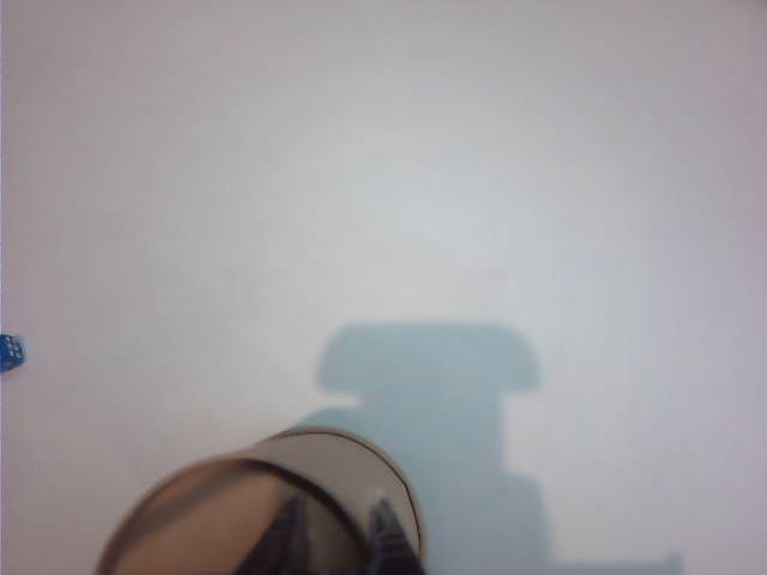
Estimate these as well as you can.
Which fits the blank to make this true, closer to or farther from: 'the bright blue die located at (10, 352) is ___ the camera than the tan paper cup'?
farther from
Ranking the objects by how close they appear to the image's bottom edge, closest first, does the bright blue die located at (10, 352) rank above the tan paper cup?
no
If this photo were cut into a left photo and a right photo, which one, left or right, would the tan paper cup mostly fit into?
left
Which side of centre would the bright blue die located at (10, 352) appear on in a copy of this photo wrongly mirrored left-to-right once, left or right?
right
To stop the bright blue die located at (10, 352) from being pushed sideways into the tan paper cup, which side of the bright blue die located at (10, 352) should a stopper go on, right or left, as the camera sees it?
right
